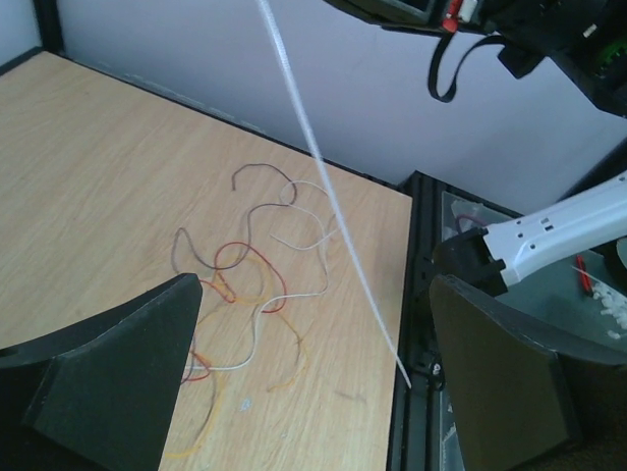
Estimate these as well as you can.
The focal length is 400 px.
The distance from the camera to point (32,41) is 71.3 centimeters.
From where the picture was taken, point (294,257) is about 57.5 centimeters away.
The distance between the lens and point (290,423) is 43.1 centimeters.
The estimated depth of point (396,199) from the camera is 72.4 centimeters.
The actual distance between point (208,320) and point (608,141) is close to 70.3 centimeters.
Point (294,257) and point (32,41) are 62.9 centimeters apart.
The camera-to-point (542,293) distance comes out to 67.6 centimeters.
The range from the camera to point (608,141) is 66.9 centimeters.
